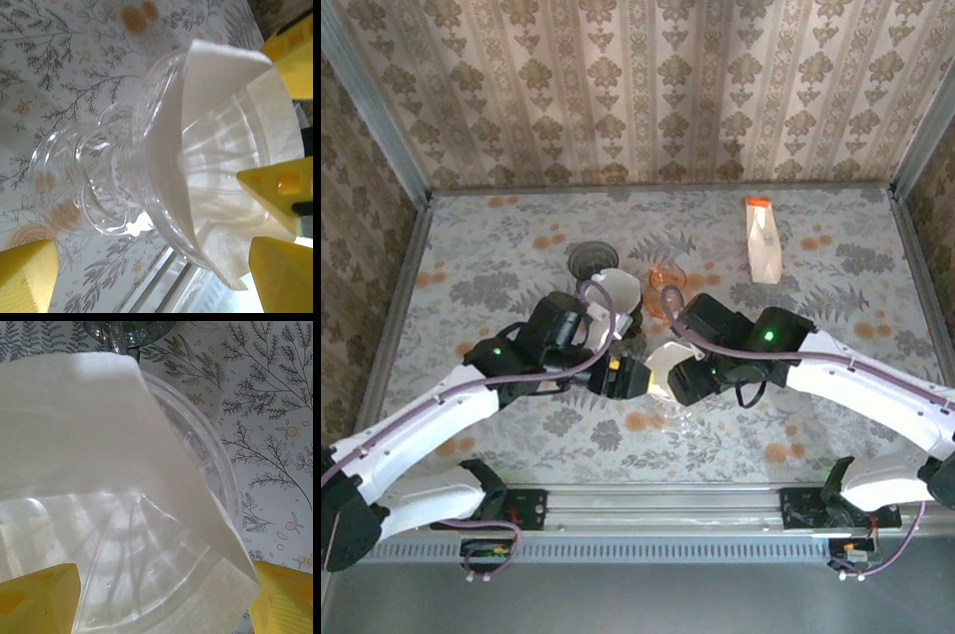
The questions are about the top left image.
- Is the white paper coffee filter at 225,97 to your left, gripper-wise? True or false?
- False.
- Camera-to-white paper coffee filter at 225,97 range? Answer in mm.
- 145 mm.
